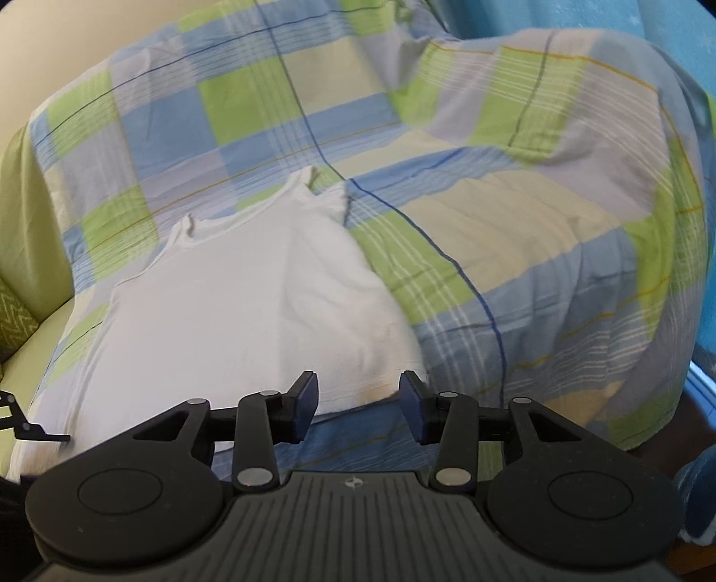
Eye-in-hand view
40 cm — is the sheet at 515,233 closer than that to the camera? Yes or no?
Yes.
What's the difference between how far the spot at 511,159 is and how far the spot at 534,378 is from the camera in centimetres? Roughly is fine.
12 cm.
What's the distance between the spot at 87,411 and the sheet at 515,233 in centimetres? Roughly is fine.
45 cm.
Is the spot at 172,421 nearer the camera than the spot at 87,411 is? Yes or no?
Yes.
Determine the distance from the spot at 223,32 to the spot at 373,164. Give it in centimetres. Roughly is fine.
44 cm.
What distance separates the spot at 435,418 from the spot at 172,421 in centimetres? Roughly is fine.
7 cm.
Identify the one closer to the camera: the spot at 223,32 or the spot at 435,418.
The spot at 435,418.
